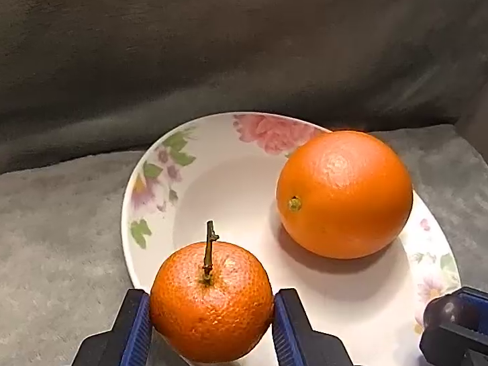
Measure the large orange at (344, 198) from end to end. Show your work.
True size ~ 6.2 cm
Edge pixels: (344, 131), (344, 258)
Apparent size = 258 - 131 = 127 px
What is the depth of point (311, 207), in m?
0.182
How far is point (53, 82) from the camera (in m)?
0.190
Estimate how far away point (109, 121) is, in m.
0.231
